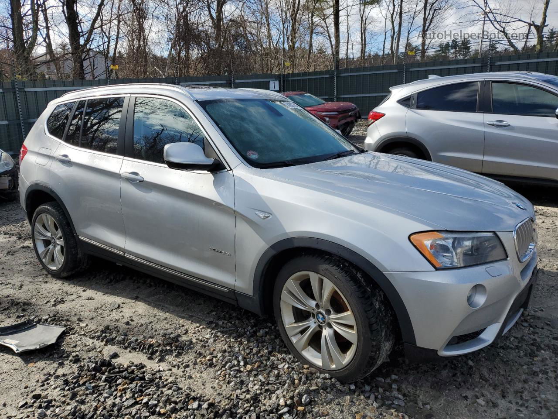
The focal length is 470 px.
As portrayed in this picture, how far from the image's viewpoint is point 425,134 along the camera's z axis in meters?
6.85

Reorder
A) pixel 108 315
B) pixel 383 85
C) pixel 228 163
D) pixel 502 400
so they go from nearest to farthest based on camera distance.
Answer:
pixel 502 400 < pixel 228 163 < pixel 108 315 < pixel 383 85

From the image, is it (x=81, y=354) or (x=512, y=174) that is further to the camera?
(x=512, y=174)

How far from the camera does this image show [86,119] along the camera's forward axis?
414cm

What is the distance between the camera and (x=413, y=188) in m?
2.85

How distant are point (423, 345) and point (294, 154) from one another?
1.60m

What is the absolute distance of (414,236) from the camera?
2.39 meters

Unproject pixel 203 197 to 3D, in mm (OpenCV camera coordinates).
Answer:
(-500, -76, 3090)

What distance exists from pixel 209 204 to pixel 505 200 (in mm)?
1899

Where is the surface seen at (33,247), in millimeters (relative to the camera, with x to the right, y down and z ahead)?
(-2452, 377, 4676)

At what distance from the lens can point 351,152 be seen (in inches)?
150

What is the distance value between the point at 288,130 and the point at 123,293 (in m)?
2.06

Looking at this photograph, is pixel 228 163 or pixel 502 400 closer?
pixel 502 400

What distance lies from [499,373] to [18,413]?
9.15ft

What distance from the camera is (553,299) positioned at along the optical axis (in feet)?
12.4

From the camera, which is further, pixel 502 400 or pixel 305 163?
pixel 305 163

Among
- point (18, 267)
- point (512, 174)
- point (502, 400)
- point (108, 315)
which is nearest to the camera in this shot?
point (502, 400)

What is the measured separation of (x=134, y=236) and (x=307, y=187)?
61.4 inches

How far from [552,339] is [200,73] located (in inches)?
843

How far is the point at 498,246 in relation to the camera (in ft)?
8.30

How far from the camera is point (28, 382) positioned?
286 cm

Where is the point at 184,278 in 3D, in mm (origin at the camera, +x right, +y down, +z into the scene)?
(-678, 497, 3361)

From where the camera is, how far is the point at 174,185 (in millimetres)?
3240
